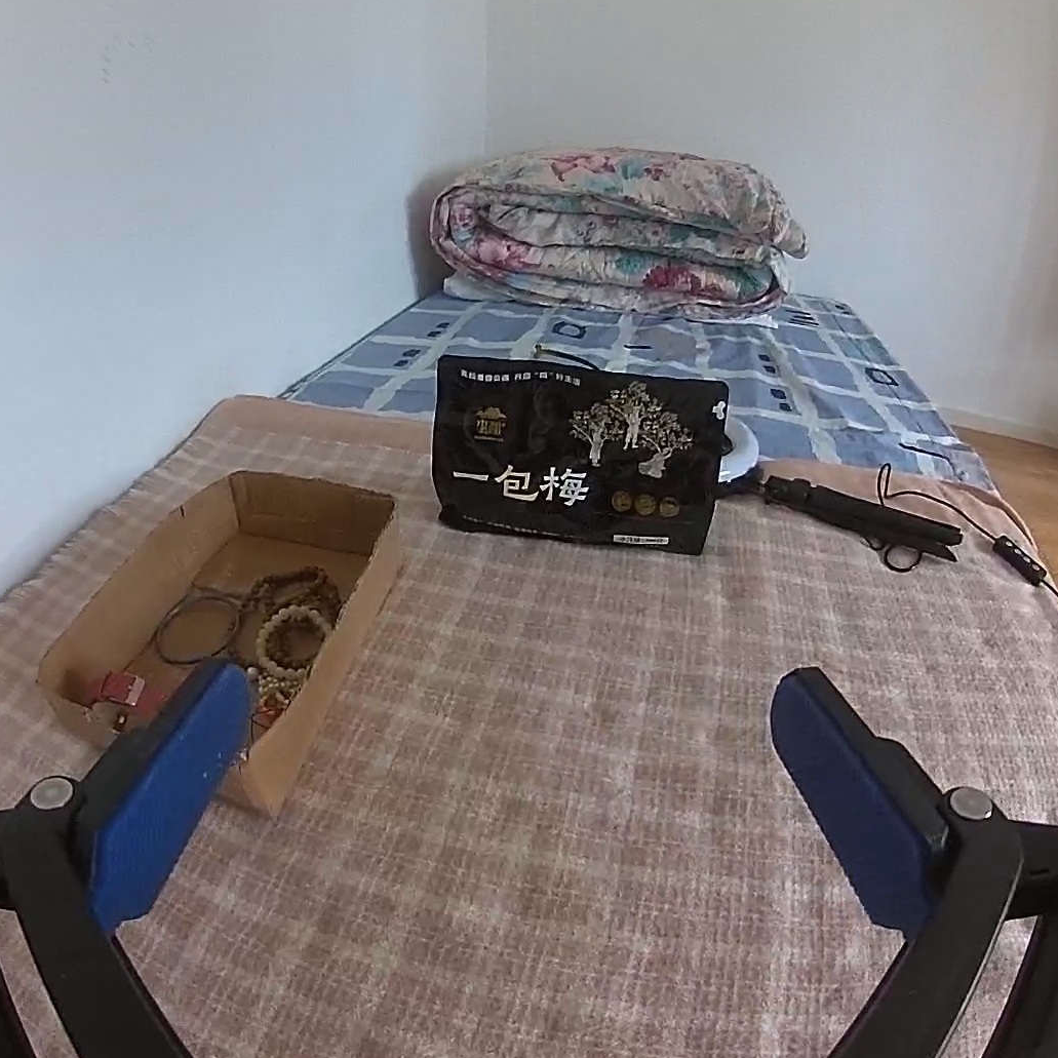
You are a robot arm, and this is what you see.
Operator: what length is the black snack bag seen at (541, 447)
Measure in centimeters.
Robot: 23.4 centimeters
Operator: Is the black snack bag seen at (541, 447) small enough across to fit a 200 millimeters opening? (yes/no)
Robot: yes
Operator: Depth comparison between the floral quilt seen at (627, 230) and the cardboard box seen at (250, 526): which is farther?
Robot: the floral quilt
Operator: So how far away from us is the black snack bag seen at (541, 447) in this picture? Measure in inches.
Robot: 20.2 inches
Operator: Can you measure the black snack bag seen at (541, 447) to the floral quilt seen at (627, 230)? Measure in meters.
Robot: 0.811 meters
